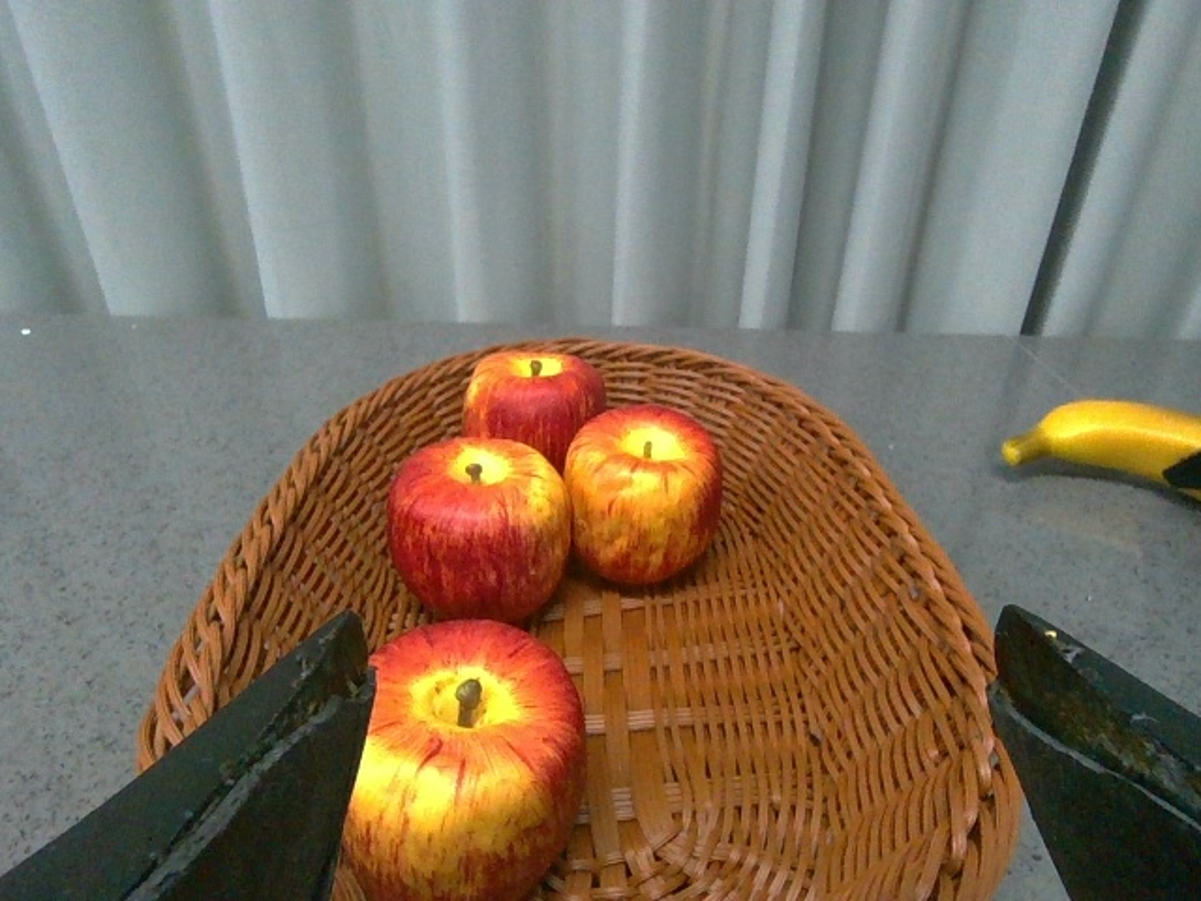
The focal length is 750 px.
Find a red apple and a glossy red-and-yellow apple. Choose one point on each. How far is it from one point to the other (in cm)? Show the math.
Red apple: at (477, 505), depth ~ 26.4 cm
Glossy red-and-yellow apple: at (644, 464), depth ~ 29.2 cm
Gap in the image plane ~ 6.2 cm
Depth gap = 29.2 - 26.4 = 2.8 cm
Straight-line distance = sqrt(gap in the image plane**2 + depth gap**2) = sqrt(6.2**2 + 2.8**2) = 6.8 cm
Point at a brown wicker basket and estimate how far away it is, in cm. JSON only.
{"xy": [794, 746], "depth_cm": 24.9}
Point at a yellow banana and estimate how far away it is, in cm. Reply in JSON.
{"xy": [1136, 440], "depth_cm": 41.3}
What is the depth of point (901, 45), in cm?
53.3
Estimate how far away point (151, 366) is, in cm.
55.4
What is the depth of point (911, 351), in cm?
59.9
